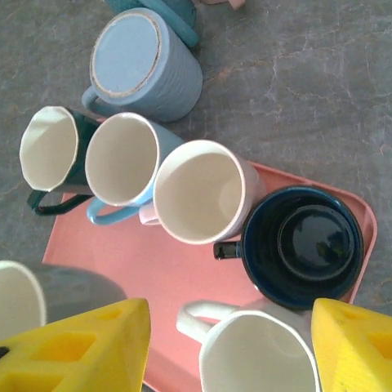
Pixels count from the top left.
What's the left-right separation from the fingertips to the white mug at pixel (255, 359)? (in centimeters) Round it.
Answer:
2 right
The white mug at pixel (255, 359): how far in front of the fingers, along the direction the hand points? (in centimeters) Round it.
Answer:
10
